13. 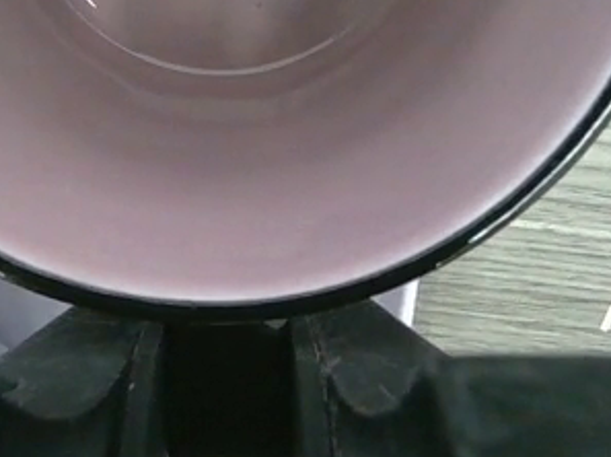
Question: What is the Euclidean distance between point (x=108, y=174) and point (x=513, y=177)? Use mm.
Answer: 50

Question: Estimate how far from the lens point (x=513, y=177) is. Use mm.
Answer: 84

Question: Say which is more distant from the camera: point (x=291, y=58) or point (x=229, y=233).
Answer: point (x=291, y=58)

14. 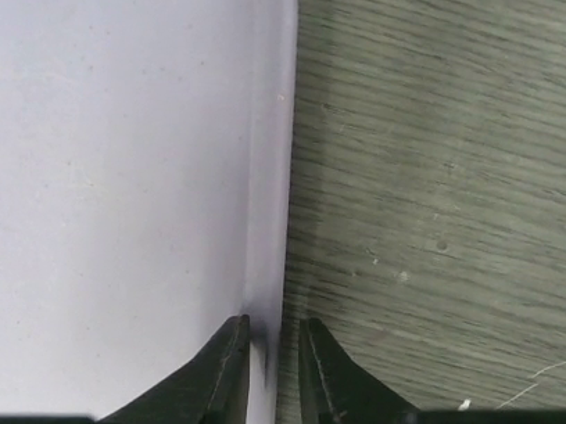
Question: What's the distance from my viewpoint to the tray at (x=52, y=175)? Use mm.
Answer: 142

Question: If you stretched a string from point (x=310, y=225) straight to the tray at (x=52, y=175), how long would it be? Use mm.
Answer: 68

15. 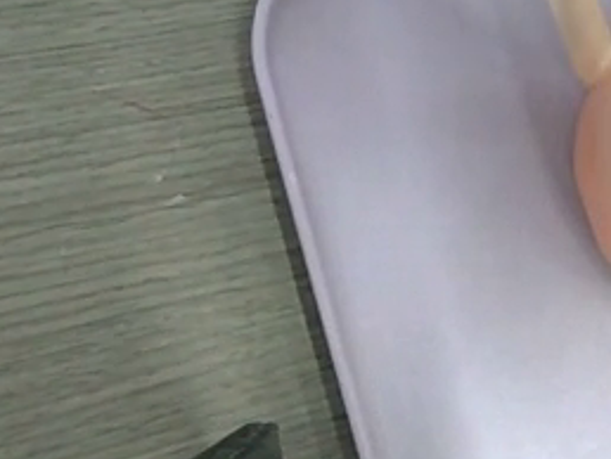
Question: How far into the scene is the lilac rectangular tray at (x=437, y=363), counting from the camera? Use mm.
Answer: 229

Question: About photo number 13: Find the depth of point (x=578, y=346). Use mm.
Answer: 191

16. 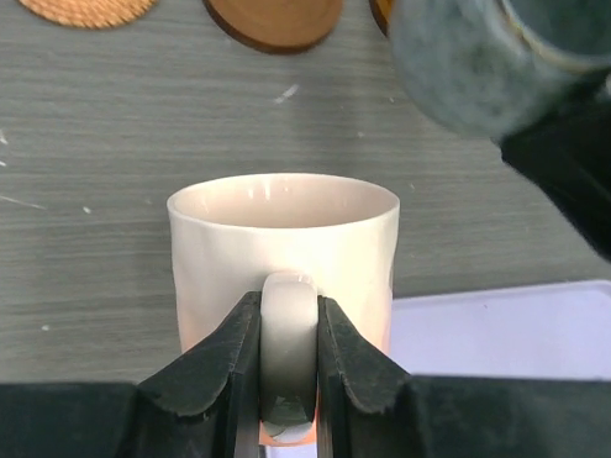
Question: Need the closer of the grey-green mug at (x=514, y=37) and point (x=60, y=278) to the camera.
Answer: grey-green mug at (x=514, y=37)

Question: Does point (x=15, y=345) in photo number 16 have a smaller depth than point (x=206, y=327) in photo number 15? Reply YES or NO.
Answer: NO

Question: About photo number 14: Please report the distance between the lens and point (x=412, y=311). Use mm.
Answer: 148

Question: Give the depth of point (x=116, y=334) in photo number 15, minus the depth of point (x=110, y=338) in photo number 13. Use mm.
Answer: 132

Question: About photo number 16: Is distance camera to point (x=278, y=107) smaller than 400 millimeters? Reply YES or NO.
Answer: YES

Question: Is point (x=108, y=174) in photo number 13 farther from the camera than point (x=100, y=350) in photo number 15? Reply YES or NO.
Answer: NO

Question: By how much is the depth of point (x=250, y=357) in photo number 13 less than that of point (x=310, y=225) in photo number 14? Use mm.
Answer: 43

